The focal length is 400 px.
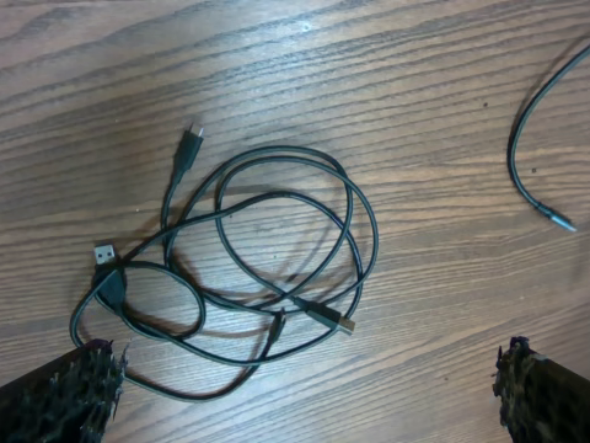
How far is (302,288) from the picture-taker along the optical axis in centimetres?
31.7

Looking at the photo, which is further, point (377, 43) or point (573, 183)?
point (573, 183)

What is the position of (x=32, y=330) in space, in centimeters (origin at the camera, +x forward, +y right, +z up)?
(28.6, -18.3, -7.6)

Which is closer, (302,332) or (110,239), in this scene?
(110,239)

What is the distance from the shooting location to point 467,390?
15.43 inches

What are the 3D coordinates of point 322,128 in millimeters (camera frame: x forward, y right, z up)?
(280, 20, 65)

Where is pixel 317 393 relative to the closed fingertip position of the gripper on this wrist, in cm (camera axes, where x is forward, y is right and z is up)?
(26.0, 1.7, -11.9)

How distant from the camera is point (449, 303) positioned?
0.35m

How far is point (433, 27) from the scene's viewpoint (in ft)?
0.89

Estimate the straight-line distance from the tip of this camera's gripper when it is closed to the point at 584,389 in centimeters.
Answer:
5.5

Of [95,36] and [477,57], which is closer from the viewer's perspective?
[95,36]

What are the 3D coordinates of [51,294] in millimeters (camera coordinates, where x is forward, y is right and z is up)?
(280, -167, -50)

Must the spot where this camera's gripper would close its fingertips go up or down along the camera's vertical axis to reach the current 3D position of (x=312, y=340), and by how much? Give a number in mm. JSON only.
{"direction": "down", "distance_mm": 60}

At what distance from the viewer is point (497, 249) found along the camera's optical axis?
0.34m

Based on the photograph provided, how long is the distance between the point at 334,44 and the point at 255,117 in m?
0.07

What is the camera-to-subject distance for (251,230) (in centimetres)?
29.4

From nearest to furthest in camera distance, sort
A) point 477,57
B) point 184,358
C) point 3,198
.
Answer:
point 3,198 < point 477,57 < point 184,358

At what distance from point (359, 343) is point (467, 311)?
106 mm

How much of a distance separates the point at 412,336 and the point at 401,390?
0.06 m

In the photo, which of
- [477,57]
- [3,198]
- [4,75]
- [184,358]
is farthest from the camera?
[184,358]

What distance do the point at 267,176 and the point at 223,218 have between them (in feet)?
0.14

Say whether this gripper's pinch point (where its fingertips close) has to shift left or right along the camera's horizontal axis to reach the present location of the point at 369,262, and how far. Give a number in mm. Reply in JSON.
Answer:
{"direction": "right", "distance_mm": 57}

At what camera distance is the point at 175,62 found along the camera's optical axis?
24.9 centimetres

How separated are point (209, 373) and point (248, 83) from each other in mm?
226

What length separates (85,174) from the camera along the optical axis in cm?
26.0

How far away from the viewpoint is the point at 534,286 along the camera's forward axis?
1.199ft

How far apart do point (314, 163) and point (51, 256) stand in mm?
186
